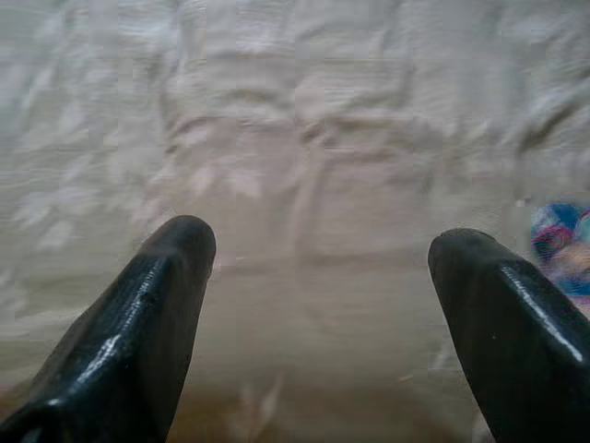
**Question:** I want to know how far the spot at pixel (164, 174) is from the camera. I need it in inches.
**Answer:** 13.9 inches from the camera.

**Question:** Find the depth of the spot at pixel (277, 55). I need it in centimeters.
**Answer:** It's 43.9 centimeters away.

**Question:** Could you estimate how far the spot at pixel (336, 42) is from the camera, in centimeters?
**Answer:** The camera is 45.6 centimeters from the spot at pixel (336, 42).

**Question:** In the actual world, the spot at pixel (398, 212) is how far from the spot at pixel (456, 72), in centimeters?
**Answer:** They're about 21.7 centimeters apart.

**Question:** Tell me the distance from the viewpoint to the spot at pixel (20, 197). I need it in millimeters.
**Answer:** That's 332 millimeters.

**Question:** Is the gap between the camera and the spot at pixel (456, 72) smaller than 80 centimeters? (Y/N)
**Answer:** Y.

